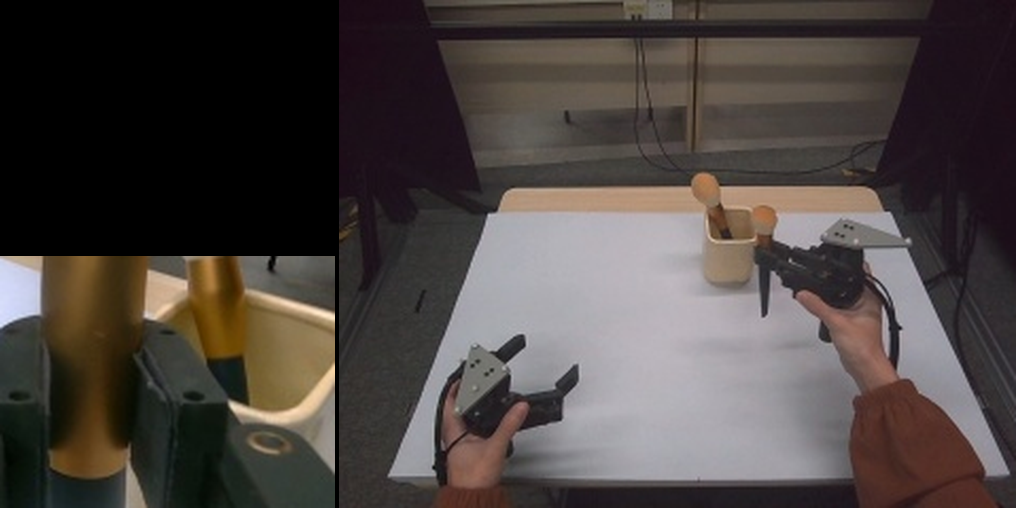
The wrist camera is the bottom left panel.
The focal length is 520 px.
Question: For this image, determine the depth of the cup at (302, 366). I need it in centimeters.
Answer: 25.9 cm.

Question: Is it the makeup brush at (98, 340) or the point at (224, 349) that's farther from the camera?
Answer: The point at (224, 349).

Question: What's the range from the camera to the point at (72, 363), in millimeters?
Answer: 80 mm.

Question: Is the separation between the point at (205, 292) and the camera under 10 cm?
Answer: No.

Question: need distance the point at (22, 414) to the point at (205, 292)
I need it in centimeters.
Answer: 17.9 cm.

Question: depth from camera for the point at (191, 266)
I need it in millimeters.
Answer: 238 mm.

